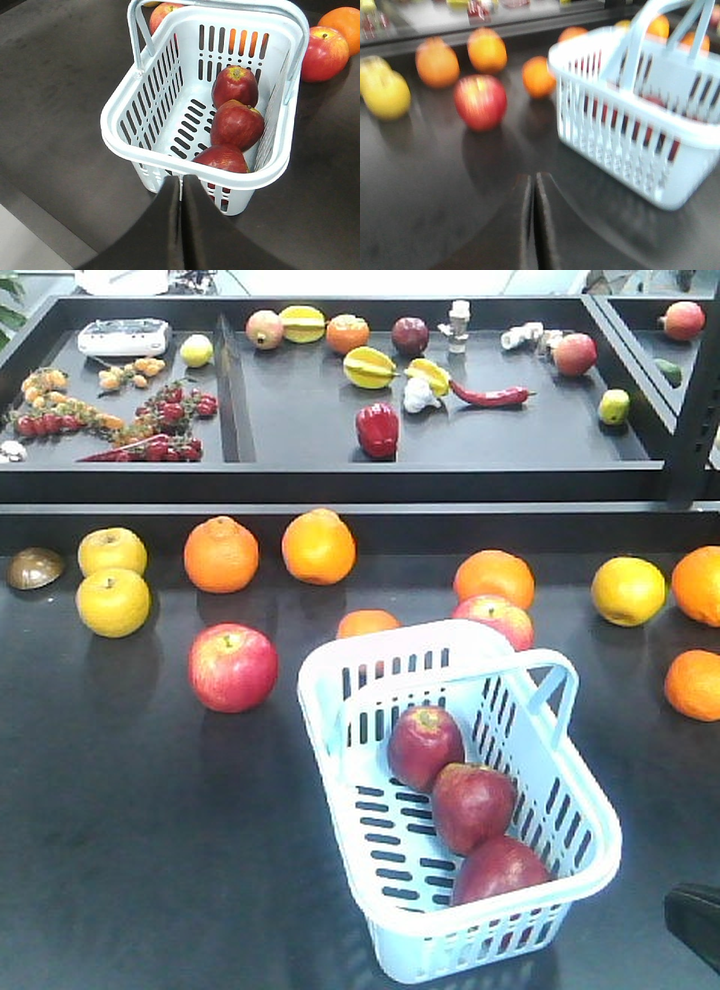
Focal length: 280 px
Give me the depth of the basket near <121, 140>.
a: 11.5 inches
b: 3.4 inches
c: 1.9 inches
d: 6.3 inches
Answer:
a
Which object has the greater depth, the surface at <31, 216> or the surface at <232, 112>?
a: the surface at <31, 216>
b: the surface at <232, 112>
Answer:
b
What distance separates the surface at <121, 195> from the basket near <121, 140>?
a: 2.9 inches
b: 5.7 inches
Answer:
b
